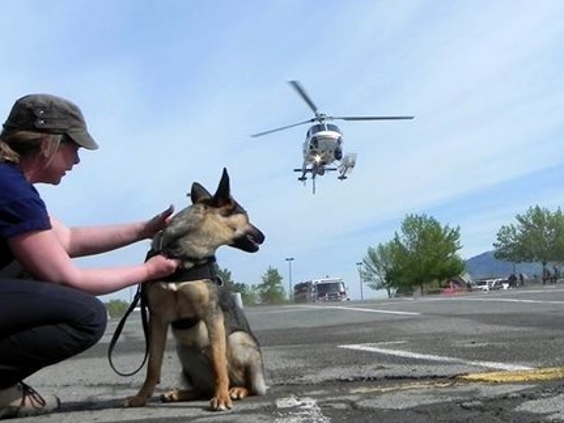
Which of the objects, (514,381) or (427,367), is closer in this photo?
(514,381)

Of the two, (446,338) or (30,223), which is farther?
(446,338)

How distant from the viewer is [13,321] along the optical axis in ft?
11.4

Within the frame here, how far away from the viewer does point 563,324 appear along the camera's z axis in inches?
340

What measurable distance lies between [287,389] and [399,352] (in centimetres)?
190

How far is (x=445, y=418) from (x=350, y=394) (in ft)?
3.38

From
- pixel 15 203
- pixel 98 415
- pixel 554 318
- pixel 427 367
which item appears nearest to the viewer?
pixel 15 203

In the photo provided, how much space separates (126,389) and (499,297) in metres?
13.1

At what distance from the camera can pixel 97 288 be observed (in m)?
3.79

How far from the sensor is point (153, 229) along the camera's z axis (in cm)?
463

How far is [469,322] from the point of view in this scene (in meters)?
9.67

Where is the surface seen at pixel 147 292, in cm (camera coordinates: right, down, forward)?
(-77, 46, 452)

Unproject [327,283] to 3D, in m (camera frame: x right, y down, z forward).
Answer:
(3.39, 5.31, 57.26)

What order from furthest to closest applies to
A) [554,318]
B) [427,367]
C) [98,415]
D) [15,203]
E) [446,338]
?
[554,318], [446,338], [427,367], [98,415], [15,203]

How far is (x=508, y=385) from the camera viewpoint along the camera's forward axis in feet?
13.7

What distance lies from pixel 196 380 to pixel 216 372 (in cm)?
42

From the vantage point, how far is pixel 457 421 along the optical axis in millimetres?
3314

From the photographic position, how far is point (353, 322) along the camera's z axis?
39.1 ft

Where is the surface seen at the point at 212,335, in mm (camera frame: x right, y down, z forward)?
(-390, 704, 4455)

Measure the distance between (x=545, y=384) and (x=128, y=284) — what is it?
226cm

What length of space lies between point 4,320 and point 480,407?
7.10ft

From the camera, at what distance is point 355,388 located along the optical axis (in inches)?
184
